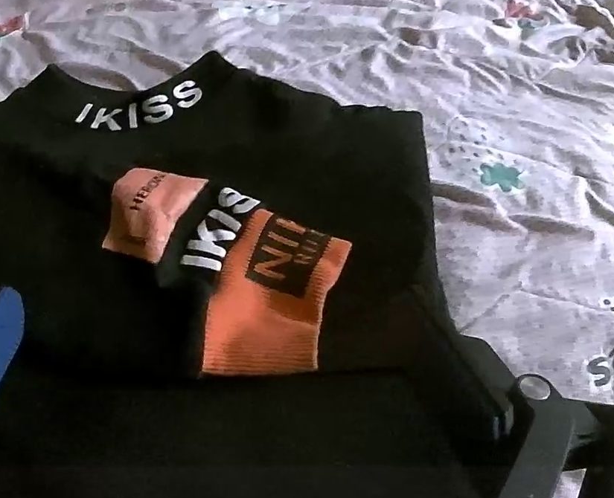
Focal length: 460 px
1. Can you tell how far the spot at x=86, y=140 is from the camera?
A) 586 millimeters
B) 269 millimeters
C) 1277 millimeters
B)
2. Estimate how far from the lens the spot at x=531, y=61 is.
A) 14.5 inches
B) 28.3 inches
A)
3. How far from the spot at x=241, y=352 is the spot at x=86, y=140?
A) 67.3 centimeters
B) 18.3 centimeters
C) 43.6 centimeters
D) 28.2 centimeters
B)
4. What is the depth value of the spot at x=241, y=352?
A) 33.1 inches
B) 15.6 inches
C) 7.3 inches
C)
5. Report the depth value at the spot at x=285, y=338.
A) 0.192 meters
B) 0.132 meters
A)
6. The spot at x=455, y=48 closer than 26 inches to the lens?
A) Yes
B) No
A)
